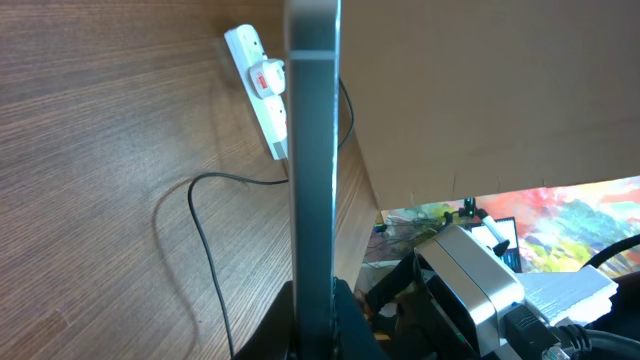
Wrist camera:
Find the distance between the spot at (x=162, y=299) and the camera.
Answer:
I'd say 31.5 centimetres.
At what distance from the camera does the spot at (x=225, y=55) appear?
Answer:
It's about 45.7 centimetres away.
Which is farther out, the spot at (x=265, y=140) or the spot at (x=441, y=16)?
Answer:
Farther: the spot at (x=441, y=16)
How far is the spot at (x=441, y=16) from the spot at (x=257, y=16)?
Answer:
The distance is about 41.9 centimetres.
depth check: the spot at (x=257, y=16) vs the spot at (x=534, y=295), which is farther
Answer:
The spot at (x=257, y=16) is deeper.
